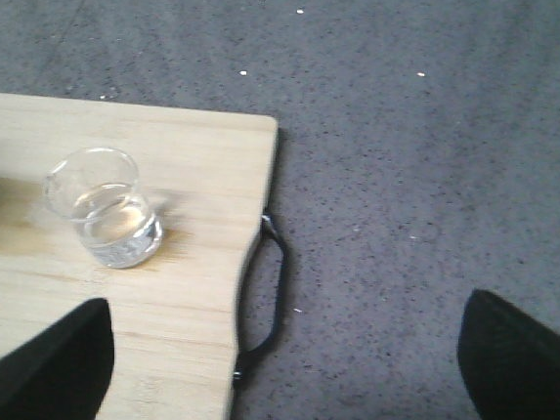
How far away from the viewer does the spot at (159, 360) sit? Round it. Its depth is about 26 centimeters.
Range to the spot at (457, 315)? Round it. Roughly 29 centimeters from the viewpoint.
If you measured from the camera, how much farther would the spot at (28, 147) be than the spot at (136, 335)? Round it. I'd say 8 centimeters.
